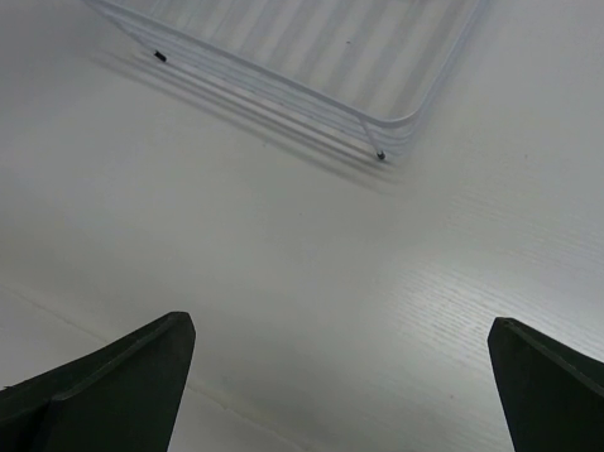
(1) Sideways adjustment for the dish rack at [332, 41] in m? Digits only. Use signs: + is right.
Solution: -0.006
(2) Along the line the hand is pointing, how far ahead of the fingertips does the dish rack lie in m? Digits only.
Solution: 0.355
